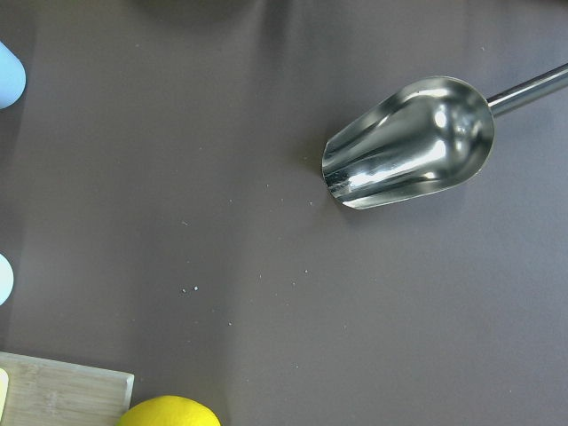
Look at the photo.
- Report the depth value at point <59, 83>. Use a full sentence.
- Point <59, 83> sits 387 mm from the camera.
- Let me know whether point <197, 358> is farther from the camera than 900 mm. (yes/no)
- No
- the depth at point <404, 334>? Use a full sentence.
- The z-distance from the camera to point <404, 334> is 380 mm.
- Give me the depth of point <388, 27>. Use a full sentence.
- As far as I can tell, point <388, 27> is 399 mm from the camera.
